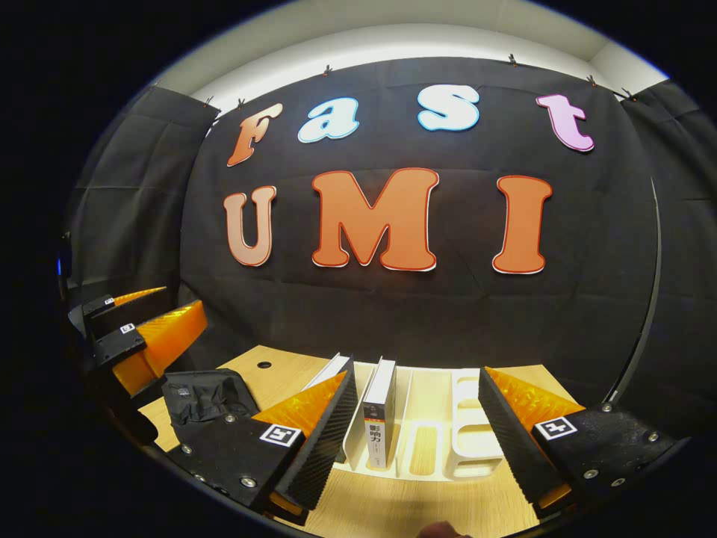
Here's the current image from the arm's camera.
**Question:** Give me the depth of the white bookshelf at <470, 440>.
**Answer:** The distance between the lens and the white bookshelf at <470, 440> is 9.7 inches.

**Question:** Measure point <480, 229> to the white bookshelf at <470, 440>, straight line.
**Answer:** Going straight from point <480, 229> to the white bookshelf at <470, 440> covers 21.9 inches.

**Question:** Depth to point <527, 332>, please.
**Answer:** The range from the camera to point <527, 332> is 22.5 inches.

